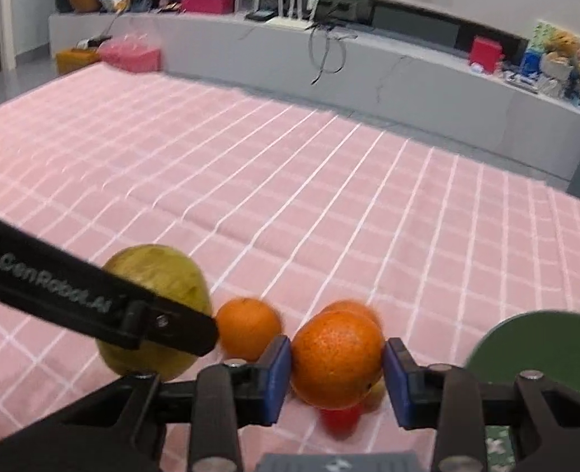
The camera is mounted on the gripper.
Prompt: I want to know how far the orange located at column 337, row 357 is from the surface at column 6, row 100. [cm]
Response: 235.4 cm

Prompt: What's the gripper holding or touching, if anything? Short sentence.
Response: It appears to have a round orange fruit between its blue-padded fingers.

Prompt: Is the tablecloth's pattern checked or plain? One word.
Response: Checked

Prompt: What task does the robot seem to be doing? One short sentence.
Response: It seems to be picking up fruit from a table, possibly to put it in a bowl.

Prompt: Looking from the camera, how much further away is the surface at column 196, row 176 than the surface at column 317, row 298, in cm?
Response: 13.0 cm

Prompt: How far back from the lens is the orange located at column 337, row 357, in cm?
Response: 13.6 cm

